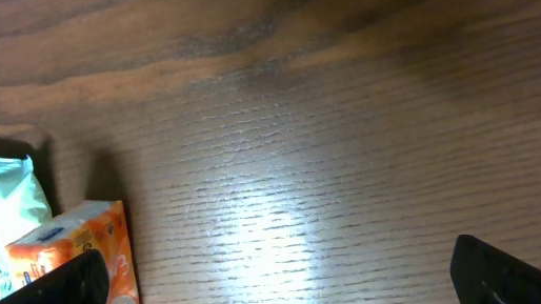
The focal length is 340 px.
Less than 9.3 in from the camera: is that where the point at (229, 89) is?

Yes.

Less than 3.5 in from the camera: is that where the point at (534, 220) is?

No.

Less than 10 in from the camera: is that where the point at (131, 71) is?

Yes.

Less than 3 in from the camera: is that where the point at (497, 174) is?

No.

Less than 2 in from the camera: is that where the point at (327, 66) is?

No.

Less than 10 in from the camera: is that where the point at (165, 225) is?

Yes.

